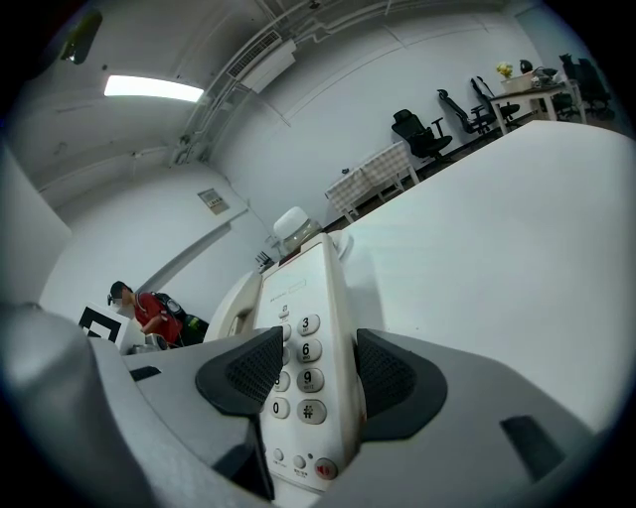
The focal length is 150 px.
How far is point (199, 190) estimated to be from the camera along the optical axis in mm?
2095

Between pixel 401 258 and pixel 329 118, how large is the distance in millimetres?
2805

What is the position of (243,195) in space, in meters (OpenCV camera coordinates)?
(-1.548, -1.207, 2.817)

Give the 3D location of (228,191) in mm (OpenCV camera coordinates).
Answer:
(-1817, -1247, 2623)

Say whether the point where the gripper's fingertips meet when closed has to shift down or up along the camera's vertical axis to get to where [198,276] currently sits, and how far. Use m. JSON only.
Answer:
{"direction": "down", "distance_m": 0.259}

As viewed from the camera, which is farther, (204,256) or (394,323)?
(204,256)

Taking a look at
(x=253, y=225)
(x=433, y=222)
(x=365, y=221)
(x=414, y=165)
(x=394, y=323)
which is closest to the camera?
(x=394, y=323)

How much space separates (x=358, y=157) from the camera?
2.186 metres

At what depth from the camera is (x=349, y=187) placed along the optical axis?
4.913 feet

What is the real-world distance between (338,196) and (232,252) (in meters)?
1.921

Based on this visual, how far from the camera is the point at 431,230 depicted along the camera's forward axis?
0.151 metres

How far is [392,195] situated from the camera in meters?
2.148

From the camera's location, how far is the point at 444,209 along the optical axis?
156mm

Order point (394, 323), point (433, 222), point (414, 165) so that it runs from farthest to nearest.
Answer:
point (414, 165) → point (433, 222) → point (394, 323)

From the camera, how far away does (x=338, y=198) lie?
5.197 ft

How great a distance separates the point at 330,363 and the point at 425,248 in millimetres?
145

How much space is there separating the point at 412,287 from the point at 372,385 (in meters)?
0.090

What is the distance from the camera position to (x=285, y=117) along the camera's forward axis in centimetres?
197.5

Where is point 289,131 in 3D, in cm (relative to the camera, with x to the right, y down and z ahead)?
(-48.6, -208.0, 210.0)

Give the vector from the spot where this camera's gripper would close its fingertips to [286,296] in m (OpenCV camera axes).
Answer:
(-0.021, -0.016, 0.021)

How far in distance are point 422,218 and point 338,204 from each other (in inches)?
60.16

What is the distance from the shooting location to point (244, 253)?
2.505 m

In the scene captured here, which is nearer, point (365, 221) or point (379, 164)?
point (365, 221)

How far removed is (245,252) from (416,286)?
278.4cm

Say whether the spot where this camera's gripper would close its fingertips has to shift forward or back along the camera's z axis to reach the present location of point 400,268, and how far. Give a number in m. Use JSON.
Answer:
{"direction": "forward", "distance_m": 0.040}

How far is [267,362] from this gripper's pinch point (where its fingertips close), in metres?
0.041
